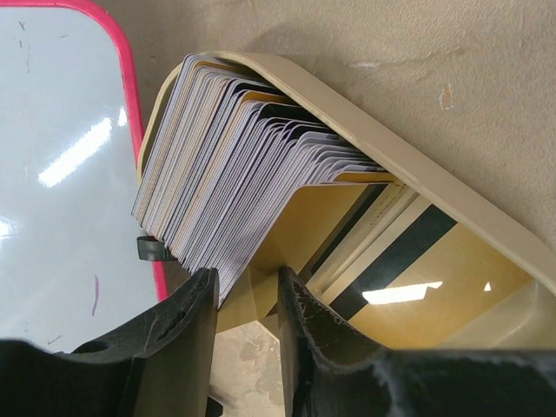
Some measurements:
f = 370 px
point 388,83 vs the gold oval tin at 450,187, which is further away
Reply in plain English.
Of point 388,83 and the gold oval tin at 450,187, the one farther from the camera is point 388,83.
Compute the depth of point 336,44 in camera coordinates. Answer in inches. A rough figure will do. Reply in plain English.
From the lens, point 336,44 is about 6 inches away.
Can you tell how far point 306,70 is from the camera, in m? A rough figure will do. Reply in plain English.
The distance between the lens and point 306,70 is 0.17 meters.
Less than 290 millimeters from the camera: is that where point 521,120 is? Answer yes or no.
yes
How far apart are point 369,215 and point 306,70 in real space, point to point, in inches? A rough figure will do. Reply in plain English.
The straight-line distance between point 369,215 and point 306,70 is 3 inches.
